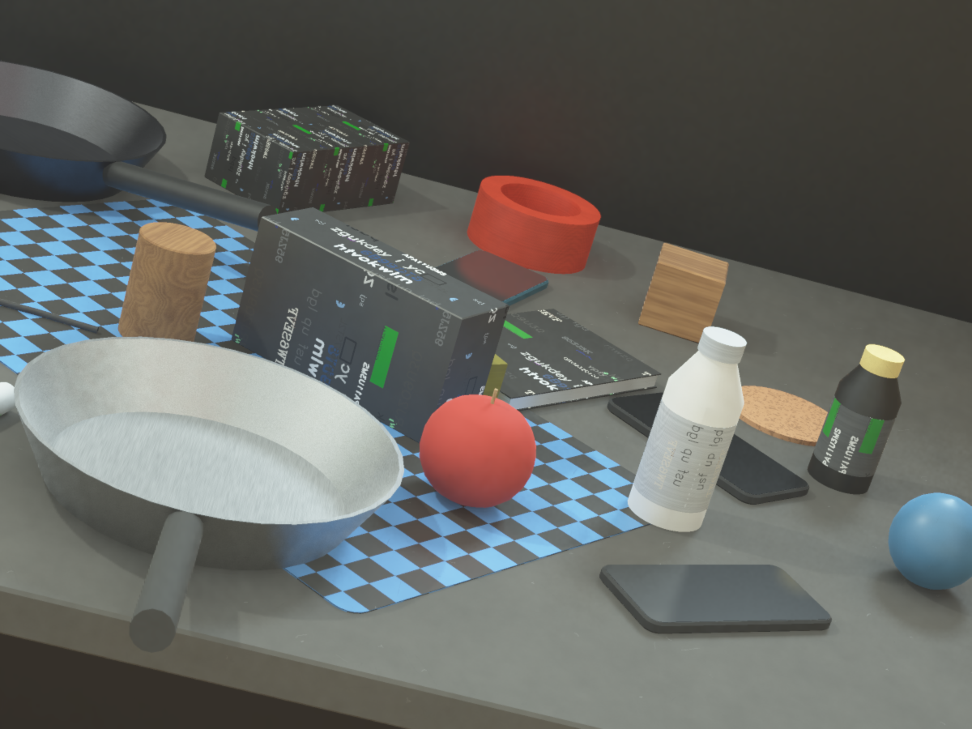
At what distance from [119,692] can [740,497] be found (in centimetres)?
95.9

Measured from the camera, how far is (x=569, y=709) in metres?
1.14

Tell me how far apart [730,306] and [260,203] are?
0.52m

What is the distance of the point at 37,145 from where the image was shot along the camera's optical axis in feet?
5.71

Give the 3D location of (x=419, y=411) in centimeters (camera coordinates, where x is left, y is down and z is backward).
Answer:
(4.5, 3.3, -139.8)

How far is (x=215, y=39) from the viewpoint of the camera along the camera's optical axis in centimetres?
191.9

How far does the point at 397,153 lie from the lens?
72.60 inches

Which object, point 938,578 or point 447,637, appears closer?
point 447,637

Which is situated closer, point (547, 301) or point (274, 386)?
point (274, 386)

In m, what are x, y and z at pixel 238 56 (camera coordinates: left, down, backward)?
(0.234, -0.291, -1.925)

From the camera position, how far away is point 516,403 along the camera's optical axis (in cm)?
150.0

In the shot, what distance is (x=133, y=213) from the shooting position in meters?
1.66

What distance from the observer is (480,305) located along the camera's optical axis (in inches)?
55.04

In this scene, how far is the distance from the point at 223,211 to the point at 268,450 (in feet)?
0.98

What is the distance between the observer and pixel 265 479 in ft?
4.21

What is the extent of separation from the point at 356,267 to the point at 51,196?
353 millimetres

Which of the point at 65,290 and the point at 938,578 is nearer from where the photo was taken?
the point at 938,578
